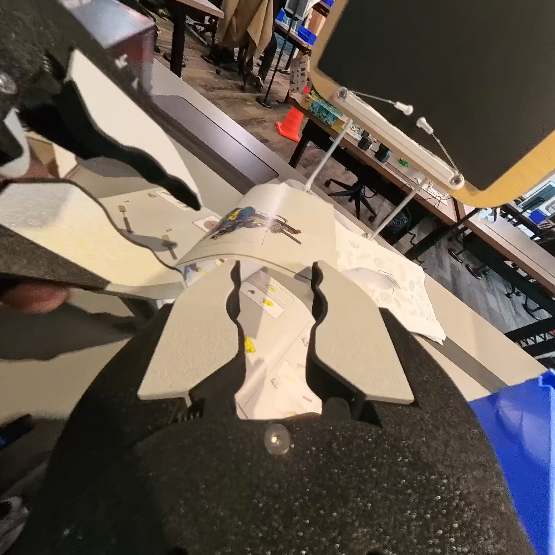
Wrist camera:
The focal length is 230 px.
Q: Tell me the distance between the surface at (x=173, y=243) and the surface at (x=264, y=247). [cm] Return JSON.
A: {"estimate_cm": 11.6}
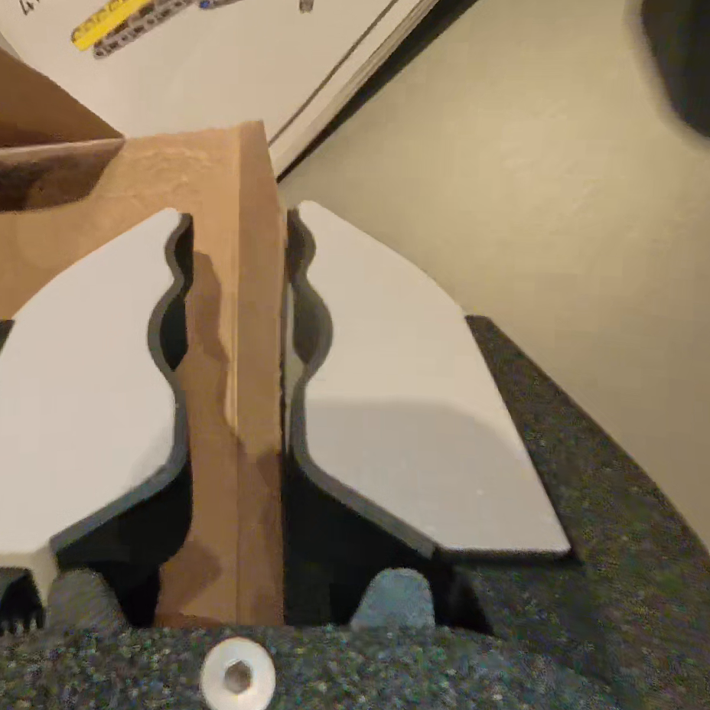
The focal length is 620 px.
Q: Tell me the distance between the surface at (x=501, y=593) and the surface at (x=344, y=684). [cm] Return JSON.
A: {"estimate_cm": 2.0}
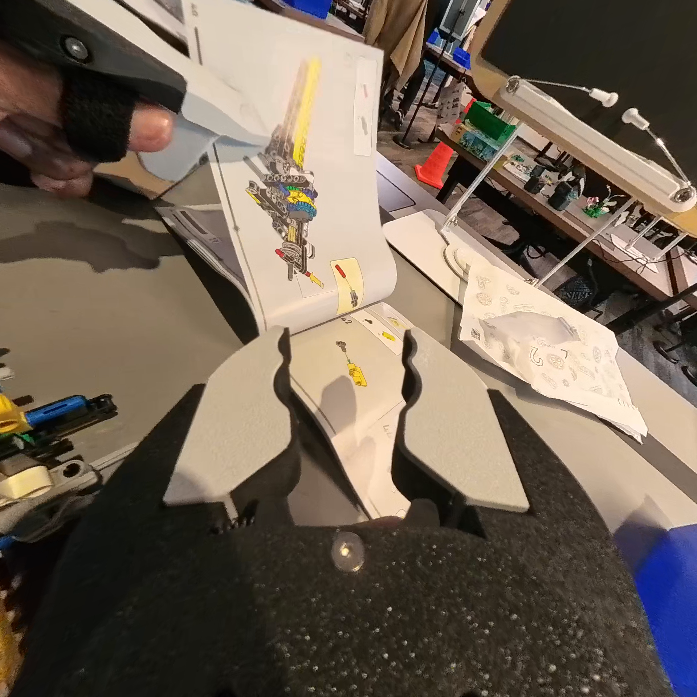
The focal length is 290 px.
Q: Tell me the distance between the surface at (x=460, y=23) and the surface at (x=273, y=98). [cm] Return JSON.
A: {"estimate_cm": 390.2}
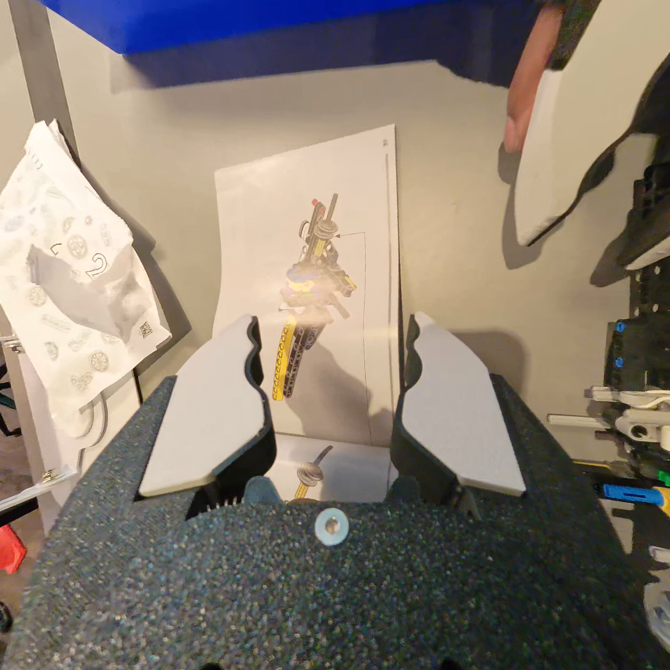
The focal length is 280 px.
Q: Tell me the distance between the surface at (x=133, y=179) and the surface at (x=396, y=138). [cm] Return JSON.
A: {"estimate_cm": 20.9}
